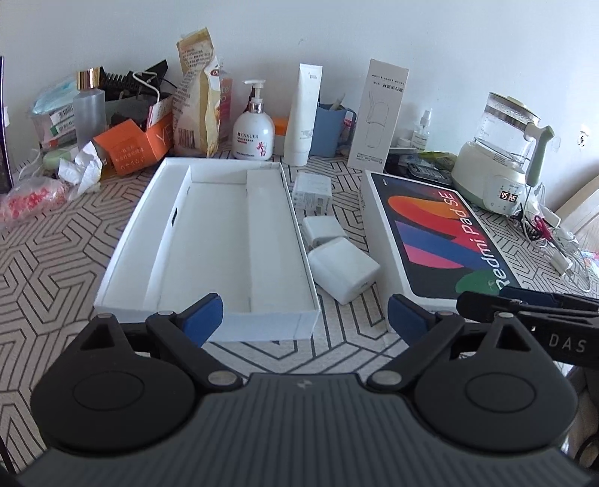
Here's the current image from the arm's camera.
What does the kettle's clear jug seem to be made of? Clear glass
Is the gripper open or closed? The gripper is open, with its two fingers spread wide apart.
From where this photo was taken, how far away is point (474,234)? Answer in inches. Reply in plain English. It's 12.8 in away.
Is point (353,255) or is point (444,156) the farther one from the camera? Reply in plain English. Point (444,156) is more distant.
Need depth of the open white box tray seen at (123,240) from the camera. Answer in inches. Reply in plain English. Its depth is about 8.7 in.
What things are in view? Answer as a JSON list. ["open white box", "Redmi Pad SE box", "small white blocks", "pump bottle", "white tube", "tall thin box", "blue cup", "glass electric kettle", "orange box", "snack bag", "clear bottle with gold cap", "crumpled tissue", "cables", "patterned tablecloth", "black gripper"]
